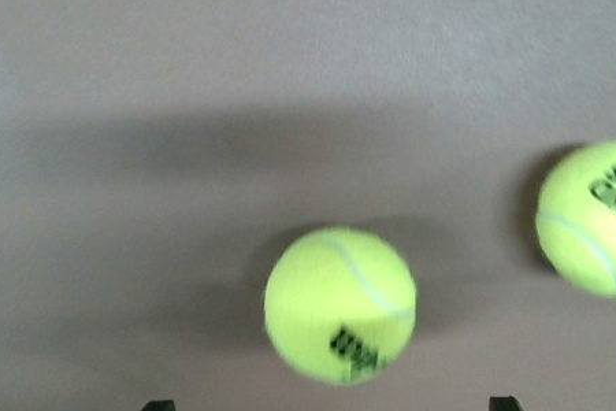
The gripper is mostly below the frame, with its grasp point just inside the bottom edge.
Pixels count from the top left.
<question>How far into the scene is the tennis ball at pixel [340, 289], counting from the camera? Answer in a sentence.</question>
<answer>The camera is separated from the tennis ball at pixel [340, 289] by 212 mm.</answer>
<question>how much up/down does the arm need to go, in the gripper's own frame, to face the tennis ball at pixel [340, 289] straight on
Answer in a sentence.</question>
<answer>In end-effector coordinates, the vertical delta from the gripper's pointing axis to the tennis ball at pixel [340, 289] is 25 mm up.</answer>
